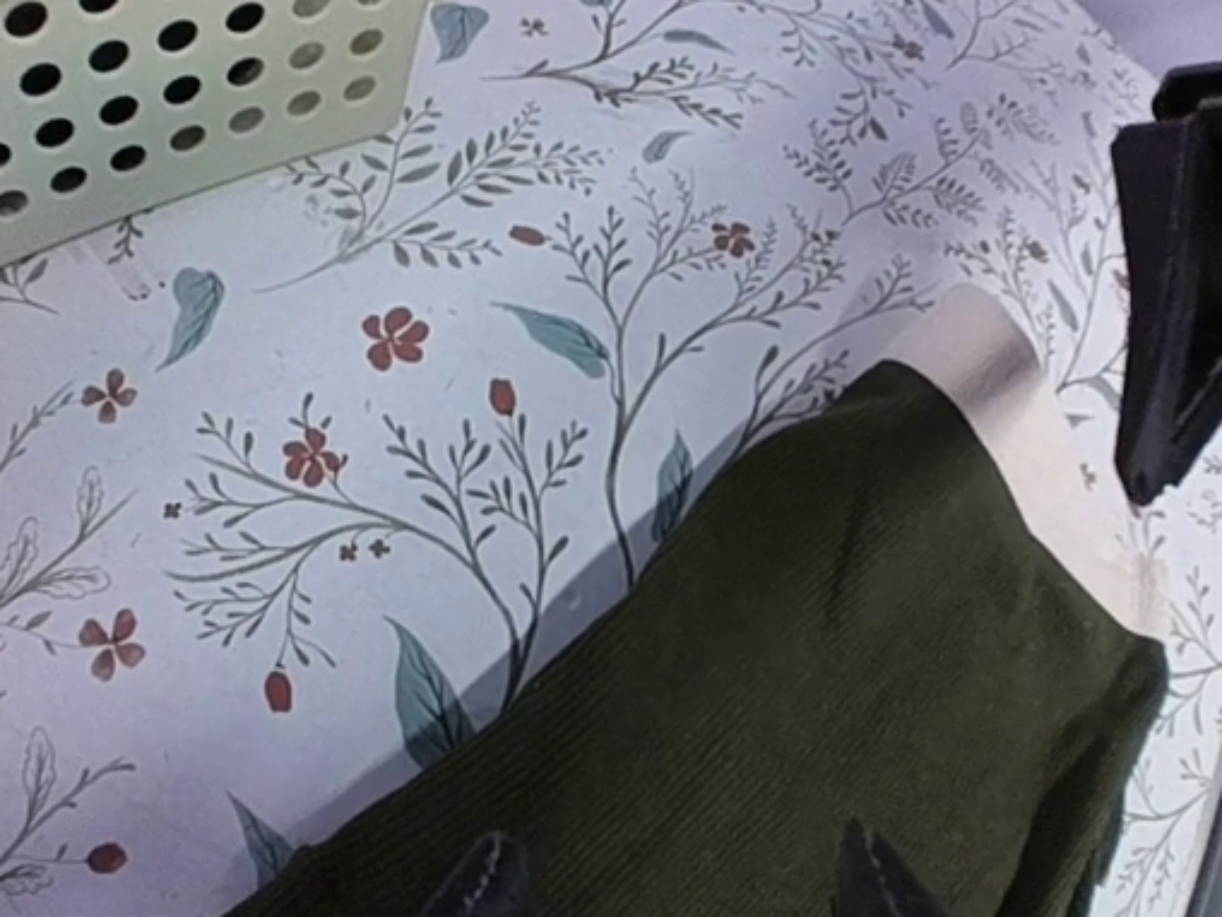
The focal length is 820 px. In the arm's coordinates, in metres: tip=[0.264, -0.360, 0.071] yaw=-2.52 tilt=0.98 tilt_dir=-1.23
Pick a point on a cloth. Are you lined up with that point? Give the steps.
Cloth: pixel (850, 639)
Where the gripper would land, going straight down: (570, 858)
Offset right in the picture ≈ 0.065 m
Offset up in the picture ≈ 0.049 m
Picture right, in the arm's axes = (cos(yaw), sin(yaw)) = (cos(-2.52), sin(-2.52)) = (-0.813, -0.582)
Picture up, in the arm's axes = (-sin(yaw), cos(yaw)) = (0.582, -0.813)
Move = offset right * picture right + offset up * picture up = 0.065 * (-0.813, -0.582) + 0.049 * (0.582, -0.813) = (-0.024, -0.078) m
Goal = tip + move = (0.264, -0.360) + (-0.024, -0.078) = (0.240, -0.438) m
Distance to move = sqrt((-0.024)^2 + (-0.078)^2) = 0.082 m
Lined up (within 0.02 m)? 0.082 >= 0.02, so no
